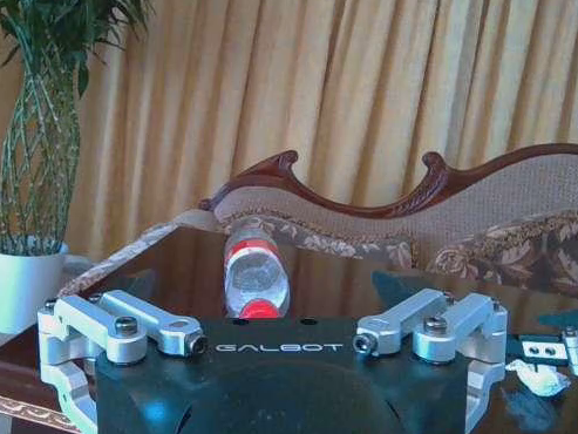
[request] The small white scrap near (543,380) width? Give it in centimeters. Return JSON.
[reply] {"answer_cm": 2}
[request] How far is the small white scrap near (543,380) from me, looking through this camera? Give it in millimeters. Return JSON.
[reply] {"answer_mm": 383}
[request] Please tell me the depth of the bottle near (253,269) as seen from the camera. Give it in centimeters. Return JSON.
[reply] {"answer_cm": 45}
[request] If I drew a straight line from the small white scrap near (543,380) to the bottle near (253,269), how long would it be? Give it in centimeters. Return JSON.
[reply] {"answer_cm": 26}
